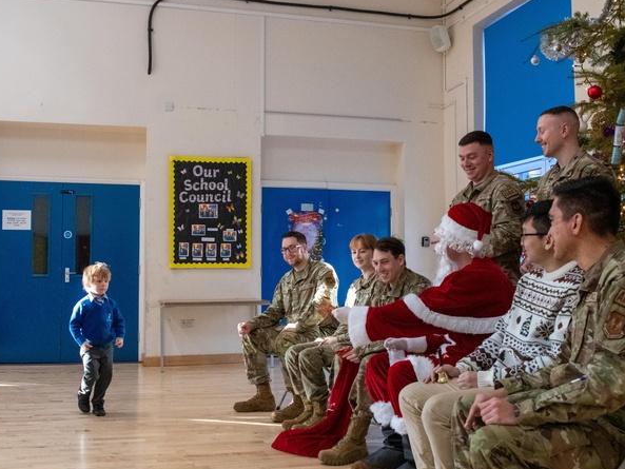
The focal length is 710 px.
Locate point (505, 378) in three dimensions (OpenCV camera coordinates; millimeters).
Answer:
(587, 441, 2204)

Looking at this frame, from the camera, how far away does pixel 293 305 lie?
504 centimetres

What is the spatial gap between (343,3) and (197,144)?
8.23ft

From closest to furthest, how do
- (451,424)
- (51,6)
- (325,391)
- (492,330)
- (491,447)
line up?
(491,447)
(451,424)
(492,330)
(325,391)
(51,6)

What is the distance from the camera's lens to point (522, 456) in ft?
6.26

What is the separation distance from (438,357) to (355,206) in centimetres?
611

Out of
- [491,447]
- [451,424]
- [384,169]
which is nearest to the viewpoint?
[491,447]

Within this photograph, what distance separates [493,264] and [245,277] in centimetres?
554

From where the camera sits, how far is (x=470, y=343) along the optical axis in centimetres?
285

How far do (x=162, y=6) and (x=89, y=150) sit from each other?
6.00 feet

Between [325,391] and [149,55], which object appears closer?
[325,391]

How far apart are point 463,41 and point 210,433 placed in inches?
238

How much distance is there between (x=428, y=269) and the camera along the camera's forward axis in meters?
8.95

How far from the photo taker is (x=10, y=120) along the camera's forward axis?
7516 mm

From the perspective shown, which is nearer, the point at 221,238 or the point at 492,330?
the point at 492,330

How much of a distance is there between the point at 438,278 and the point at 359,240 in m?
1.28

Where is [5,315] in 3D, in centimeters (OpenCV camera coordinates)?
(-340, 90, 774)

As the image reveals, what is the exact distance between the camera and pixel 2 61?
296 inches

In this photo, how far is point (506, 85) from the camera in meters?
8.03

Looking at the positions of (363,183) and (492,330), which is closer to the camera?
(492,330)

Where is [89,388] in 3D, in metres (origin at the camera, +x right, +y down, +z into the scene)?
(-1.58, 1.09, 4.95)

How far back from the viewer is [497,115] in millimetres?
8212

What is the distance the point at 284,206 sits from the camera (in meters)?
8.67
